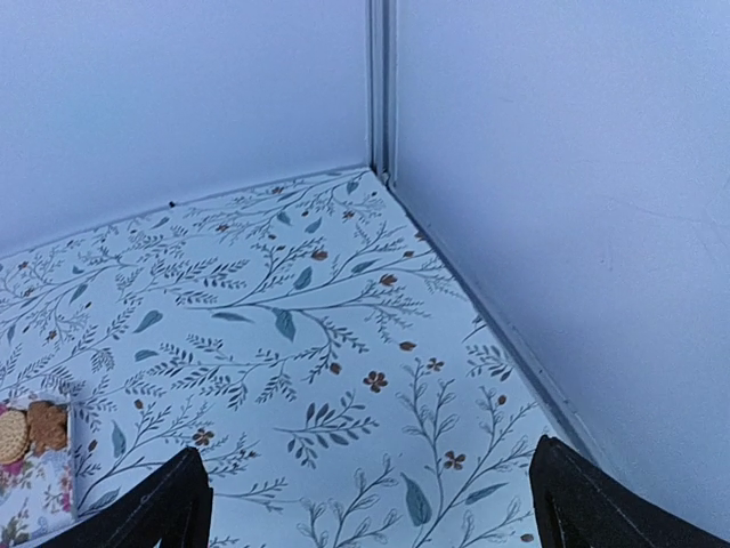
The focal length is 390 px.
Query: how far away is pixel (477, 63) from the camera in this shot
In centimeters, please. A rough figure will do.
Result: 30
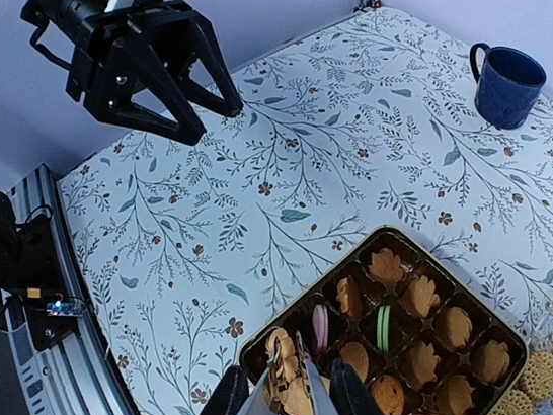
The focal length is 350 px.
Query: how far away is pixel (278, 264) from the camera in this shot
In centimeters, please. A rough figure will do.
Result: 35
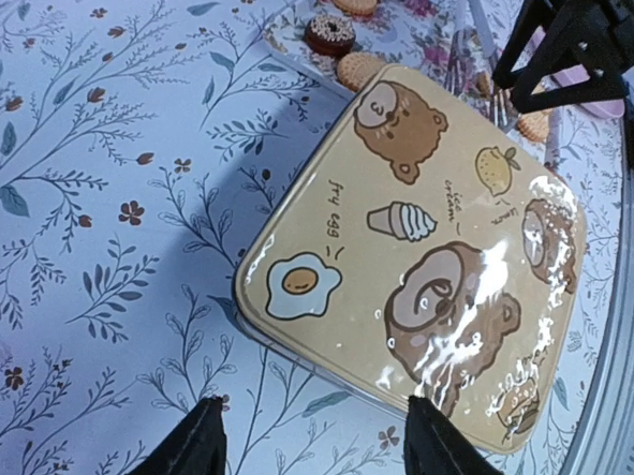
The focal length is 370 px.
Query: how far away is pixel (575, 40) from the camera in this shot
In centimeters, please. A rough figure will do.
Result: 15
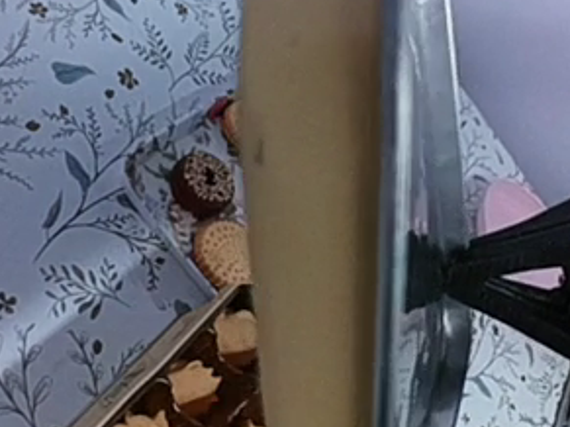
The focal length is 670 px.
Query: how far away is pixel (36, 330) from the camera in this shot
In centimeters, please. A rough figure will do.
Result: 33
